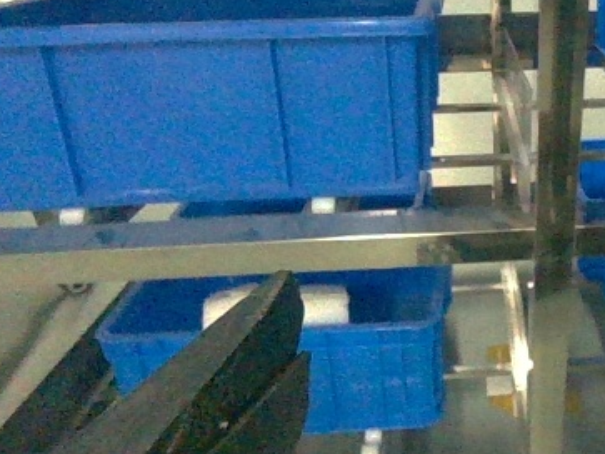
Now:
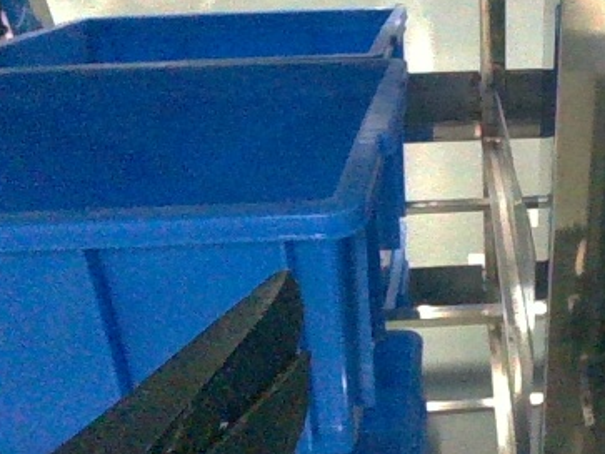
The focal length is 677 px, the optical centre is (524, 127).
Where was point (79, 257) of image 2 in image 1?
[264, 45]
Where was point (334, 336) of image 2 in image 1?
[409, 110]
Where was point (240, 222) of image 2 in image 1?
[360, 25]
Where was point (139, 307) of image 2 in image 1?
[294, 85]
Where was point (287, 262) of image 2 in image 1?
[385, 54]
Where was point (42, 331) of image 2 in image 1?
[236, 99]
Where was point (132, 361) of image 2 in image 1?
[289, 125]
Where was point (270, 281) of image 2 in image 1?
on the gripper
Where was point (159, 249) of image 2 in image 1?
[310, 45]
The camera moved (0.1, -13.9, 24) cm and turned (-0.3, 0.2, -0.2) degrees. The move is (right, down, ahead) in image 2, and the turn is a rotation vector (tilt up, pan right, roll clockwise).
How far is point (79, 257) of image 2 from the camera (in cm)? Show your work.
In image 1: (264, 45)
Lens distortion: small
Without the rotation = (264, 45) rotated by (0.3, -0.2, 0.2) degrees = (261, 40)
Parallax in y = 40 - 257 = -217 px
Pixels from centre = 40 - 127 = -87 px
Depth = (focal length * move down - pixels from centre * move ahead) / parallax = (677 * (-13.9) - (-87) * 24) / (-217) = (-9410.3 - (-2088)) / (-217) = -7322.3 / (-217) = 33.7 cm
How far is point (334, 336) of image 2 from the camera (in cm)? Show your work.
In image 1: (409, 110)
Lens distortion: small
Without the rotation = (409, 110) rotated by (0.3, -0.2, 0.2) degrees = (407, 106)
Parallax in y = 106 - 336 = -230 px
Pixels from centre = 106 - 127 = -21 px
Depth = (focal length * move down - pixels from centre * move ahead) / parallax = (677 * (-13.9) - (-21) * 24) / (-230) = (-9410.3 - (-504)) / (-230) = -8906.3 / (-230) = 38.7 cm
